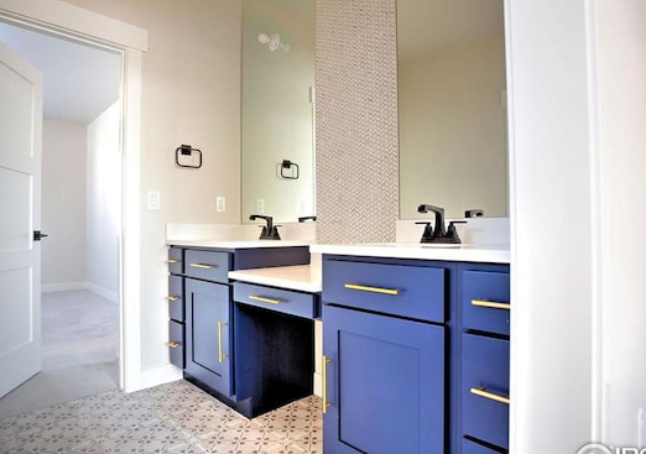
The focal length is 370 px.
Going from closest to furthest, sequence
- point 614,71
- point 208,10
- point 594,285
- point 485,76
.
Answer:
point 594,285
point 614,71
point 485,76
point 208,10

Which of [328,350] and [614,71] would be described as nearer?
[614,71]

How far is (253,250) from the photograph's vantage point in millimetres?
1983

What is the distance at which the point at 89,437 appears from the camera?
1.69 metres

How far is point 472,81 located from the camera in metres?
1.53

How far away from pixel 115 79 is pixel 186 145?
2814 millimetres

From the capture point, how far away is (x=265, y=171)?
256 cm

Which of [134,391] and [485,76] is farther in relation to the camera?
[134,391]

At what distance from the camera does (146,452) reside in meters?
1.56

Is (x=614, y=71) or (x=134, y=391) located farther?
(x=134, y=391)

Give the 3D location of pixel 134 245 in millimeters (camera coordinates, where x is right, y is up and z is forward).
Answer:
(-1137, -116, 2277)

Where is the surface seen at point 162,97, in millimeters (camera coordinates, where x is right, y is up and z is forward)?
(-1015, 820, 2432)

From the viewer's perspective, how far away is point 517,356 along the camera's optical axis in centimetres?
78

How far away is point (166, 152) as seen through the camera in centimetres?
244

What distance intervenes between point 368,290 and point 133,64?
6.74 feet

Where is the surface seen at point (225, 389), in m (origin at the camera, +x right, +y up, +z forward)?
(-0.50, -0.84, 1.90)

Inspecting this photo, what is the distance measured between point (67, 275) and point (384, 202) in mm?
6205

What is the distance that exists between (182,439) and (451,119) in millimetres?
1836

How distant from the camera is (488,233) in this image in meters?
1.46

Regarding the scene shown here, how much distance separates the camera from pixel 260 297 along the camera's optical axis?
1713 millimetres

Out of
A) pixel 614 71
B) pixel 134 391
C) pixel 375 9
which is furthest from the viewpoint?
pixel 134 391

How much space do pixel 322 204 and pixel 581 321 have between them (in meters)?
1.47

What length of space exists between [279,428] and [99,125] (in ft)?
19.3
